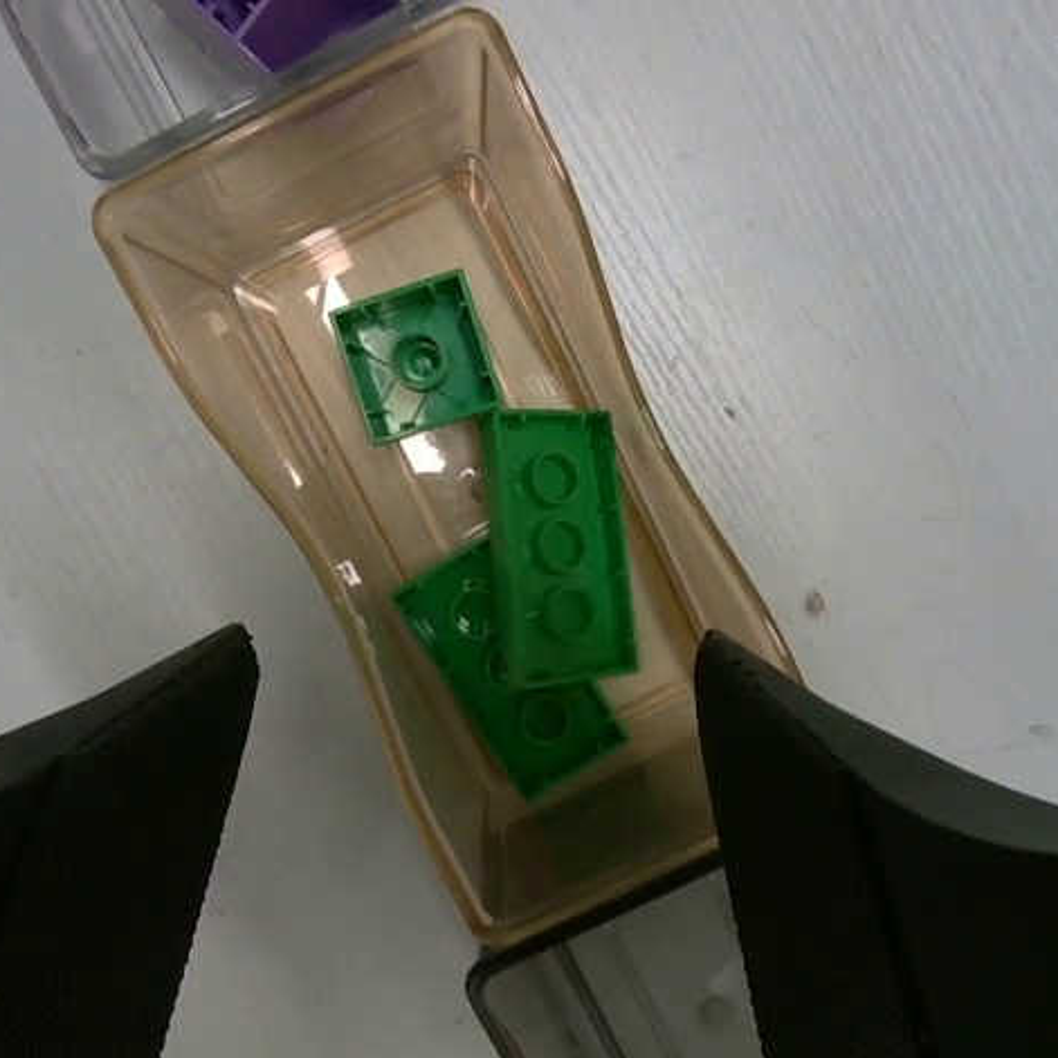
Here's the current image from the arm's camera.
Would you say the green lego at (409, 342) is narrower than 4.4cm?
yes

Is the green brick at (549, 461) more than 6.6cm wide from edge to edge?
no

Express, in the camera's frame, the shift needed to bring the green brick at (549, 461) to the location of the green lego at (409, 342): left/right, up/down, forward/back. [centimeters]
left by 3.2, up by 2.7, back by 0.6

